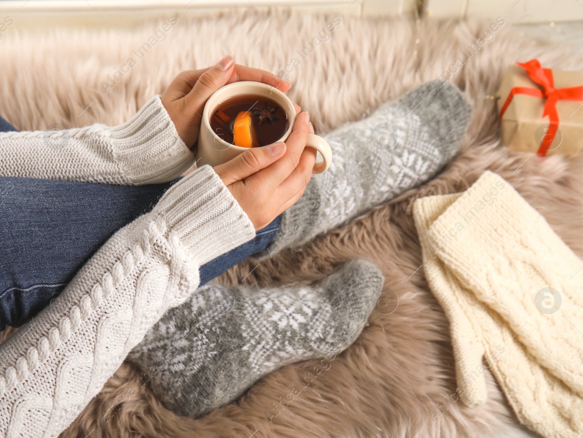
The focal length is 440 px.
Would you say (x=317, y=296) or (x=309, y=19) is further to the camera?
(x=309, y=19)

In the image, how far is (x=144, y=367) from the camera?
73 cm

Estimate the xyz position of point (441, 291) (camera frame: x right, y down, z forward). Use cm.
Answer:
(27, 13, 79)

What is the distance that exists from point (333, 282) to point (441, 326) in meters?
0.21

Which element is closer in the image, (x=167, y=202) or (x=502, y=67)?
(x=167, y=202)

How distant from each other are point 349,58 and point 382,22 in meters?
0.17

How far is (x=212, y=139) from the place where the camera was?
55 centimetres

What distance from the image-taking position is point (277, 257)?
863 millimetres

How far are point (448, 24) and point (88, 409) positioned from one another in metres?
1.11

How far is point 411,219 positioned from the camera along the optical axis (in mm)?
888

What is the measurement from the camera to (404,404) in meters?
0.71

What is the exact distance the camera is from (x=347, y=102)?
100cm

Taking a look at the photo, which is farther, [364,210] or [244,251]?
[364,210]

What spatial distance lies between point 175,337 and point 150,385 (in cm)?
9

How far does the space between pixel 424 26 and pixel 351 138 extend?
1.40ft

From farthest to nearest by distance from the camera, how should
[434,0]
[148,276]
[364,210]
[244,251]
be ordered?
[434,0] > [364,210] > [244,251] > [148,276]

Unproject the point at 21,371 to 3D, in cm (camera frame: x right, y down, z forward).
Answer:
(-32, 18, 53)

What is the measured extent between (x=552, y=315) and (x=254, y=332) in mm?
515

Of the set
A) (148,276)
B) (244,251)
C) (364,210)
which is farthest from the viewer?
(364,210)

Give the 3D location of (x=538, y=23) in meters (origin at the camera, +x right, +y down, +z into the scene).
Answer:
(0.64, -0.51, 1.13)

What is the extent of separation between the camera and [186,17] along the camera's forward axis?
111cm

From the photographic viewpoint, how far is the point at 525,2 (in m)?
1.10

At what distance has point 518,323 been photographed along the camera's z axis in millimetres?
742
